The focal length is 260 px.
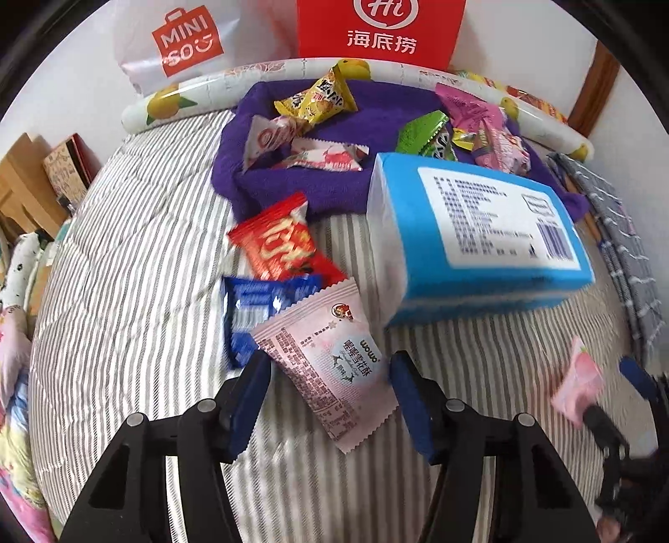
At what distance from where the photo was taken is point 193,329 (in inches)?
5.62

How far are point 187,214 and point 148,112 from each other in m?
0.23

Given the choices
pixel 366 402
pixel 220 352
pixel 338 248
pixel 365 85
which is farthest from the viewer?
pixel 365 85

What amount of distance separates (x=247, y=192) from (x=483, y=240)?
138mm

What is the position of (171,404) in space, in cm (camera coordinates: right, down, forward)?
(-9.5, 6.8, 12.1)

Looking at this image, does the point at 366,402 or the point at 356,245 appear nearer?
the point at 366,402

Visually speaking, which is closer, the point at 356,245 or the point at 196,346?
the point at 196,346

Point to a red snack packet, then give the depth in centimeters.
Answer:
(280, 247), 14.1 centimeters

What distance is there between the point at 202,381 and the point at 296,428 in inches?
2.35

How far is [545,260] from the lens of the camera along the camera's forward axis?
0.10m

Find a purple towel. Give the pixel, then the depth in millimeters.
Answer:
[301, 188], 153 millimeters

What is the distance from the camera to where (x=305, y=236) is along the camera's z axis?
0.14 meters

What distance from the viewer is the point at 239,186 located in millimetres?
144

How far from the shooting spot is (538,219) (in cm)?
11.6

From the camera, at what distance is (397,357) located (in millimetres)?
110

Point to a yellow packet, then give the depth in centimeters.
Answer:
[318,100], 20.5 centimeters

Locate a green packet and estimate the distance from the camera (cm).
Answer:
(422,134), 15.9 cm

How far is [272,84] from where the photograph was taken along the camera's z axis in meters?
0.23

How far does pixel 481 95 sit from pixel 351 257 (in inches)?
13.04

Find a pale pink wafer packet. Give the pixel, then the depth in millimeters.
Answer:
(330, 359), 116 millimeters

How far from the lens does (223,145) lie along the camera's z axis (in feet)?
0.53

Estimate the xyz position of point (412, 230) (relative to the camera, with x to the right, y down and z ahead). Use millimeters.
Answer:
(36, -26, 108)

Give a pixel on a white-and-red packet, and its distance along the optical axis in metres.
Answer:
(272, 134), 0.143 metres
